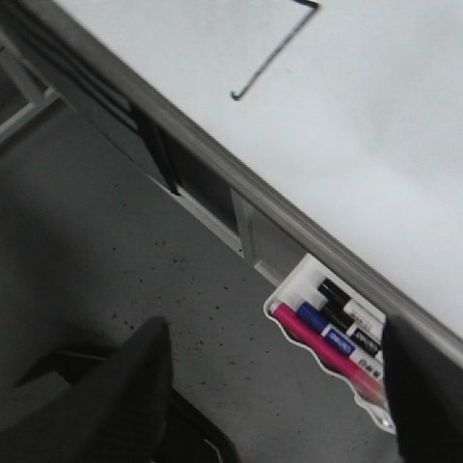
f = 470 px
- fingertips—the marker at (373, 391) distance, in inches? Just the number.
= 12.9
